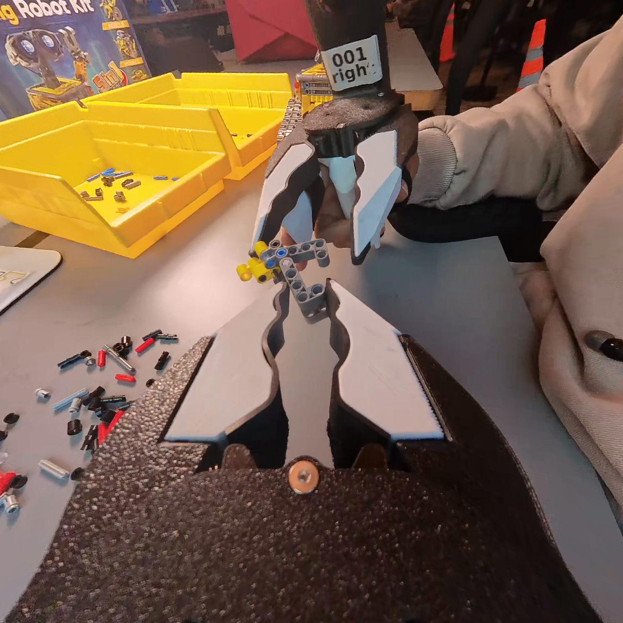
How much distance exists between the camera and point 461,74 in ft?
2.959

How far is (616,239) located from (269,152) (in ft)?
1.580

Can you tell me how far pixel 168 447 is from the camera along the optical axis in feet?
0.200

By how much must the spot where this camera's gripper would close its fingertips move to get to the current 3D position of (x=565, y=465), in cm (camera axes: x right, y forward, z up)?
(15.3, 0.5, -10.8)

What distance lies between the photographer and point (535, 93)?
27.1 centimetres

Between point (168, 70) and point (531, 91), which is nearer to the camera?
point (531, 91)

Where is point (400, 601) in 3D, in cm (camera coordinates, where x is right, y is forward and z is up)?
(1.3, 3.8, -4.2)

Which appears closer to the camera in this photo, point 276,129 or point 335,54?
point 335,54

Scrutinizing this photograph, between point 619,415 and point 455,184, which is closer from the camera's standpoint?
point 619,415

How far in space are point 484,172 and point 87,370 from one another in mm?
423

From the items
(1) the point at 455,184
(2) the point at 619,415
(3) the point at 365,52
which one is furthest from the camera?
(1) the point at 455,184

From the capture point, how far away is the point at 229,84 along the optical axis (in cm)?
51.2

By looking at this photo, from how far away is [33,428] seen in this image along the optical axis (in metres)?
0.193

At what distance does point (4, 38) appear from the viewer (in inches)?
14.73

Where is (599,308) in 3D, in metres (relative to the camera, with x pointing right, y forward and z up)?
(0.177, 0.161, 0.002)

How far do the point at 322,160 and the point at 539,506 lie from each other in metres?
0.263

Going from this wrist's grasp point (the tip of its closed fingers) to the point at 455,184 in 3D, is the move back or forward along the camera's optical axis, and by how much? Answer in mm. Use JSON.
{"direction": "forward", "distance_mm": 121}

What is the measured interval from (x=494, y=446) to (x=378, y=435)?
27 millimetres

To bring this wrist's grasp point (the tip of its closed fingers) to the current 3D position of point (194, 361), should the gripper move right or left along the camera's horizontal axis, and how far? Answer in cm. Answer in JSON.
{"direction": "left", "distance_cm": 3.8}

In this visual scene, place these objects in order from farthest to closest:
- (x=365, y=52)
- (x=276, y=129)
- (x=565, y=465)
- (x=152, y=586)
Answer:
(x=276, y=129) > (x=365, y=52) > (x=565, y=465) > (x=152, y=586)

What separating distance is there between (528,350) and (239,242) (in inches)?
12.20

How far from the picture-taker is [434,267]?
275mm

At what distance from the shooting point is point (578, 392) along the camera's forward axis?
0.155 meters

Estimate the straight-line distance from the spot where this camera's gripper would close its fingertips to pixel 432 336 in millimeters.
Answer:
129

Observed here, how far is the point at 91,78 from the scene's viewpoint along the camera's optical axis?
45.8cm

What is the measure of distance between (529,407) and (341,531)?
201 millimetres

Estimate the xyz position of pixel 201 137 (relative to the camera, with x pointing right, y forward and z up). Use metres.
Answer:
(-0.159, 0.375, 0.250)
